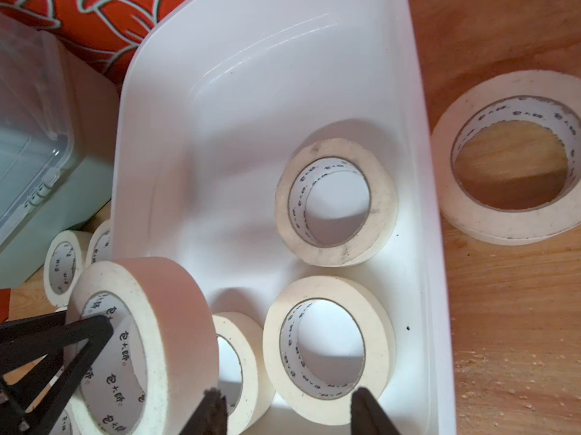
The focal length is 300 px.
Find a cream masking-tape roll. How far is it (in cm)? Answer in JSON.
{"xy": [550, 99], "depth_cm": 21.2}
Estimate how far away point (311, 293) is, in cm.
27.5
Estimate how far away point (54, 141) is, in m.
0.377
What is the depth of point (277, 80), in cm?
37.0
